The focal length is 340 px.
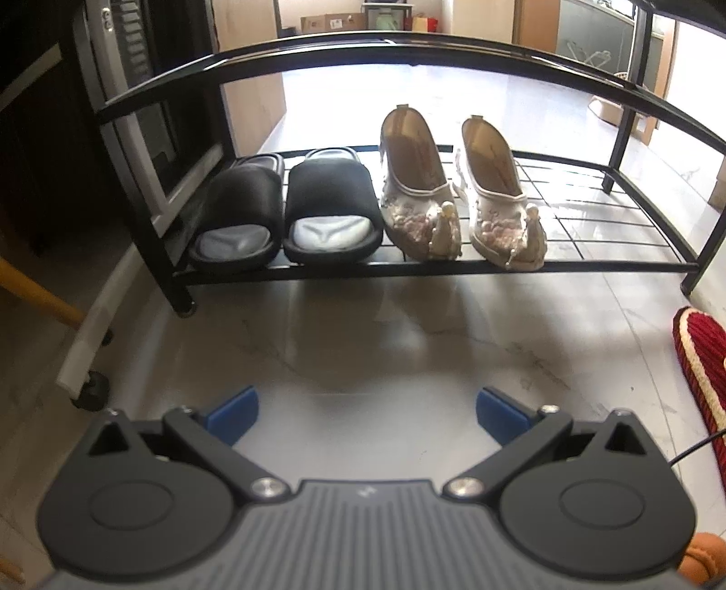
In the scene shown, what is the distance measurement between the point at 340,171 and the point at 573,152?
698 mm

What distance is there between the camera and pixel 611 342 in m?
0.323

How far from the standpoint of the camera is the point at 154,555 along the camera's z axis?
0.035 meters

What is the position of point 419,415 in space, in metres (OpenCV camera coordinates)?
(0.047, 0.092, 0.291)

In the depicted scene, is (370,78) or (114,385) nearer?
(114,385)

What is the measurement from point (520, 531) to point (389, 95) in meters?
1.214

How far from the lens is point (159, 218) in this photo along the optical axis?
39.7 centimetres

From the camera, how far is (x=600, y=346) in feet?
1.052

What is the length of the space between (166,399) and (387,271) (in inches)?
10.77

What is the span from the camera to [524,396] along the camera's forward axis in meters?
0.294

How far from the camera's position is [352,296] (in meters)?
0.384

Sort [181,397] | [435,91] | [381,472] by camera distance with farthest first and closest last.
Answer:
[435,91] → [181,397] → [381,472]

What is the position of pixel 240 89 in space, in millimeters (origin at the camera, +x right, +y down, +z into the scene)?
(-253, -449, 535)

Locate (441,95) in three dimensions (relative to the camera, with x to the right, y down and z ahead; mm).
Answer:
(262, -755, 978)

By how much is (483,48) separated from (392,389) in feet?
1.576

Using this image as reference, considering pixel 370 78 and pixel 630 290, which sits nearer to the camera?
pixel 630 290

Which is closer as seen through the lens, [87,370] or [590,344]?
[87,370]

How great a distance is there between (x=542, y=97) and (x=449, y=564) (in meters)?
1.641

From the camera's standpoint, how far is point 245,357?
1.103ft

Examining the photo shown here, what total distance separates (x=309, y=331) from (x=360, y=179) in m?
0.189

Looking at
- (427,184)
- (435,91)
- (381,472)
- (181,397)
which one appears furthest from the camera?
(435,91)

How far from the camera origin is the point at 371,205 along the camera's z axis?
1.231 feet

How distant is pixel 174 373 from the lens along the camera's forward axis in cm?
32.5
